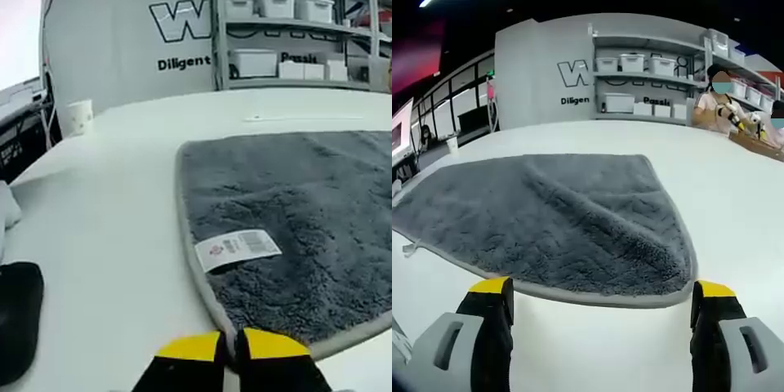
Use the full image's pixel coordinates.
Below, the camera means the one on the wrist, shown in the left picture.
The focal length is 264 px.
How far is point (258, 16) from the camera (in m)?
1.839
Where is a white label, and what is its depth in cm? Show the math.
Position in the image: (237, 249)
Opposite edges: (198, 257), (271, 239)
Size in pixels = √((271 − 198)² + (257 − 239)²) = 75 px
Physical size ≈ 4.9 cm
Distance from the camera = focal length × physical size ÷ size in pixels = 264 × 4.9 ÷ 75 = 17.2 cm
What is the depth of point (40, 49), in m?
0.235
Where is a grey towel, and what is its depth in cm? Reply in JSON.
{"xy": [374, 221], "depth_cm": 18.0}
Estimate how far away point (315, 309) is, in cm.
12.1
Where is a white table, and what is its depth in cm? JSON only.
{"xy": [124, 228], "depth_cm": 20.7}
